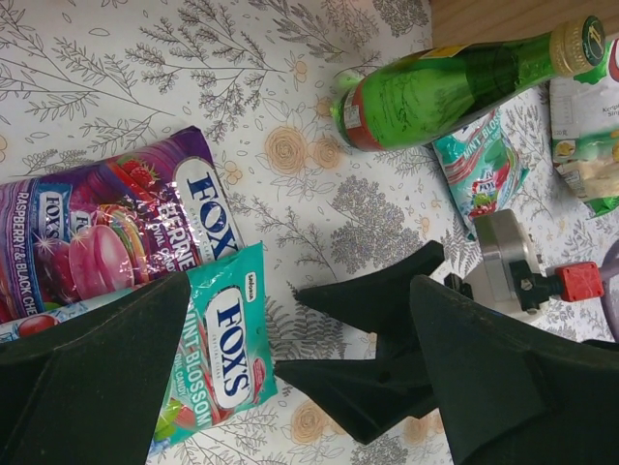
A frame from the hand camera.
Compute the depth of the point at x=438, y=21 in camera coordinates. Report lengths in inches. ~15.3 inches.
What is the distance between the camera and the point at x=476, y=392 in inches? ~3.7 inches.
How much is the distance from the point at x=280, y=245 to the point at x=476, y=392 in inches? ~9.1 inches.
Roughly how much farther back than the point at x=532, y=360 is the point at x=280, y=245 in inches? ~9.6 inches.
